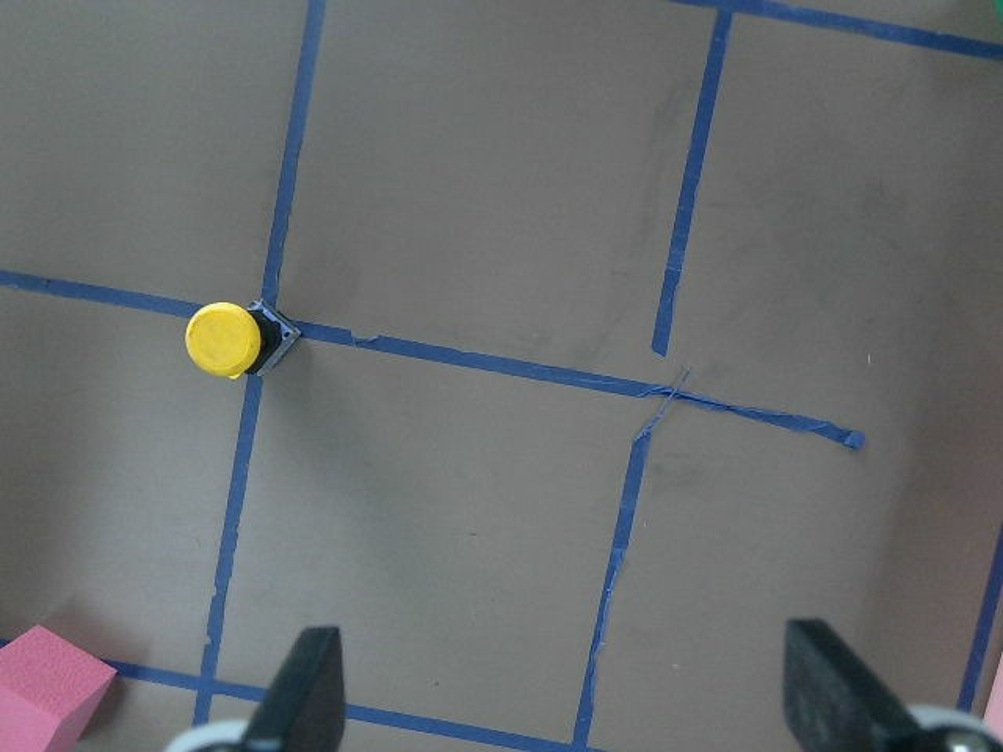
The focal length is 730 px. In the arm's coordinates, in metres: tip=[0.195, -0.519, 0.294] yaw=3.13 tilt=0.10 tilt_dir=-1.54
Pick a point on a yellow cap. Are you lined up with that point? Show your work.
Yellow cap: at (221, 336)
Spot straight below the gripper: (530, 469)
Error right in the image ≈ -0.159 m
Error up in the image ≈ 0.082 m
Image right, in the arm's axes = (cos(yaw), sin(yaw)) = (cos(3.13), sin(3.13)) = (-1.000, 0.012)
Image up, in the arm's axes = (-sin(yaw), cos(yaw)) = (-0.012, -1.000)
Move = error right · image right + error up · image up = -0.159 · (-1.000, 0.012) + 0.082 · (-0.012, -1.000) = (0.158, -0.084) m
Goal = tip + move = (0.195, -0.519) + (0.158, -0.084) = (0.353, -0.603) m
Distance to move = √(0.158² + (-0.084)²) = 0.179 m
Lined up (within 0.02 m)? 0.179 ≥ 0.02, so no
